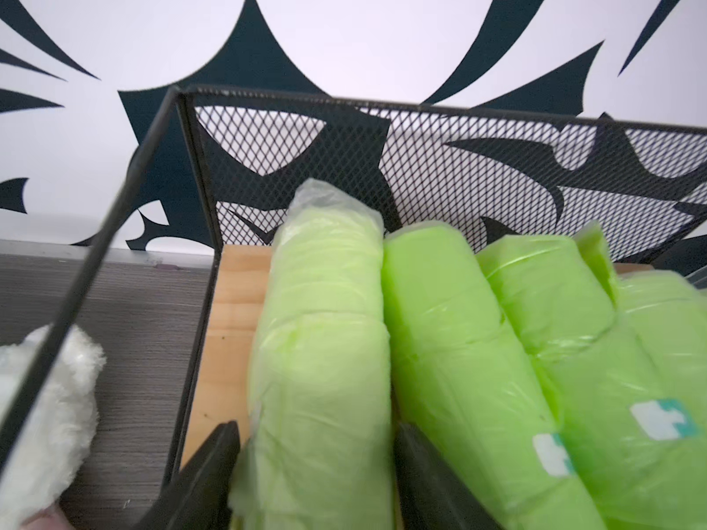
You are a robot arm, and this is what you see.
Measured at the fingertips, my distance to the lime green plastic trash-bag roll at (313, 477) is 0.8 inches.
